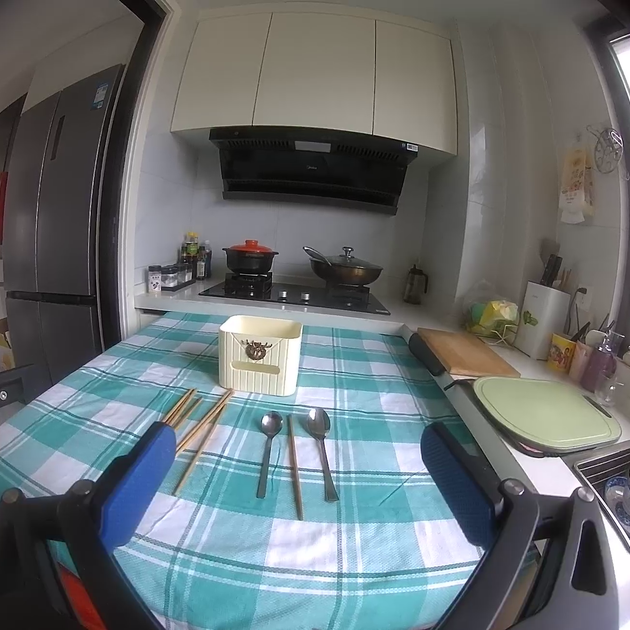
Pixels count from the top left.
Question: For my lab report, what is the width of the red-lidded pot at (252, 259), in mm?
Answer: 209 millimeters

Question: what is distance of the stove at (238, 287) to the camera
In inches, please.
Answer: 49.3 inches

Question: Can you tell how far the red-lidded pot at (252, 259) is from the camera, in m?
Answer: 1.228 meters

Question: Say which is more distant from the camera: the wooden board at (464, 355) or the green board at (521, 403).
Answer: The wooden board

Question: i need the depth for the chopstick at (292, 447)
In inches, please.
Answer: 17.5 inches

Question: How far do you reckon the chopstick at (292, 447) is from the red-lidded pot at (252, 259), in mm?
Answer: 947 millimeters

